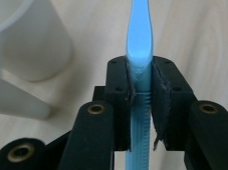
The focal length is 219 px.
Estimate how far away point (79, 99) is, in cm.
21.1
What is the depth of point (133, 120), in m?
0.098
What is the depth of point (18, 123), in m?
0.207
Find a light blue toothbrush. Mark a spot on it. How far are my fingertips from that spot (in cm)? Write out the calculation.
Where the fingertips would meet: at (140, 73), depth: about 11.4 cm
Light blue toothbrush: at (139, 34), depth: about 9.3 cm
Forward = object depth - fingertip depth = 9.3 - 11.4 = -2.1 cm
Right of the fingertips: about -0.2 cm
Down from the fingertips: about -1.8 cm
Total distance = sqrt(forward^2 + right^2 + down^2) = sqrt((-2.1)^2 + (-0.2)^2 + (-1.8)^2) = 2.8 cm
